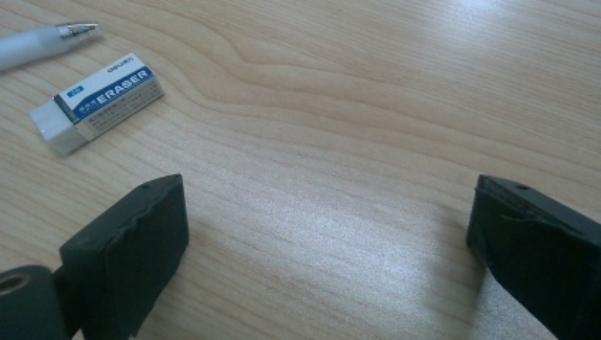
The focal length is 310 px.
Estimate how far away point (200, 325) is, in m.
0.089
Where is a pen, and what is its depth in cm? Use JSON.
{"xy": [48, 40], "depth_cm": 13.1}
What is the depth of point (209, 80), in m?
0.130
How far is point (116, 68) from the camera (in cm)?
11.8
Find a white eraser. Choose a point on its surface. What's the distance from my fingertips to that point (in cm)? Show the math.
Where the fingertips would meet: at (324, 187), depth ≈ 11.2 cm
White eraser: at (109, 95), depth ≈ 11.3 cm
Forward = object depth - fingertip depth = 11.3 - 11.2 = 0.1 cm
Right of the fingertips ≈ -7.9 cm
Down from the fingertips ≈ -3.4 cm
Total distance = sqrt(forward^2 + right^2 + down^2) = sqrt(0.1^2 + (-7.9)^2 + (-3.4)^2) = 8.6 cm
